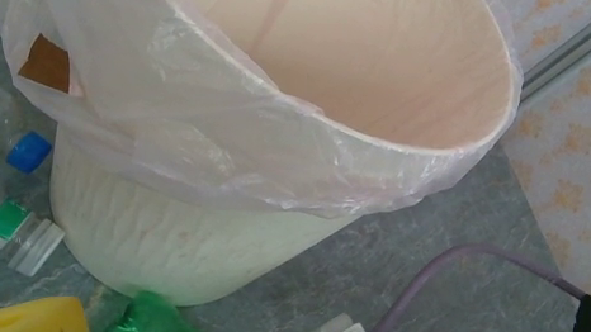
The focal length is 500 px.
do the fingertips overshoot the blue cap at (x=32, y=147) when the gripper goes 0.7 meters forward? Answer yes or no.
yes

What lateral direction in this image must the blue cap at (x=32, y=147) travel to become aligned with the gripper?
right

